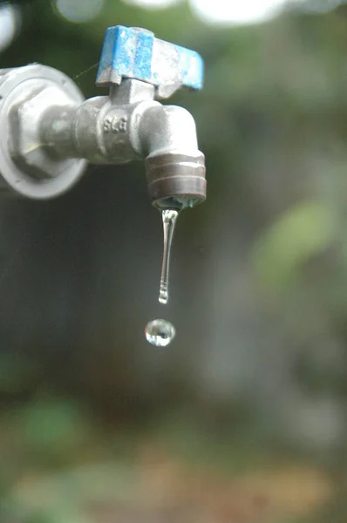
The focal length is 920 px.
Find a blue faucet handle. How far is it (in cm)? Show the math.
Position in the image: (148, 61)
Endpoints: (102, 50), (202, 75)
Apparent span = sqrt((202 - 102)**2 + (75 - 50)**2) = 103 px
Actual span ~ 3.3 cm
Depth = focal length * actual span / apparent span = 920 * 3.3 / 103 = 29.5 cm
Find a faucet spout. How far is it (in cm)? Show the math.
Position in the image: (172, 157)
Endpoints: (159, 104), (182, 207)
Apparent span = sqrt((182 - 159)**2 + (207 - 104)**2) = 106 px
Actual span ~ 3.2 cm
Depth = focal length * actual span / apparent span = 920 * 3.2 / 106 = 27.8 cm
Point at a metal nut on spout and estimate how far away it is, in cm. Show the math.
Position in the image: (176, 179)
Endpoints: (146, 175), (206, 184)
Apparent span = sqrt((206 - 146)**2 + (184 - 175)**2) = 61 px
Actual span ~ 1.8 cm
Depth = focal length * actual span / apparent span = 920 * 1.8 / 61 = 27.1 cm
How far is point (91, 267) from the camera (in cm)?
38.0
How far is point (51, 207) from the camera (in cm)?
34.9
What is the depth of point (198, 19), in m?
0.397
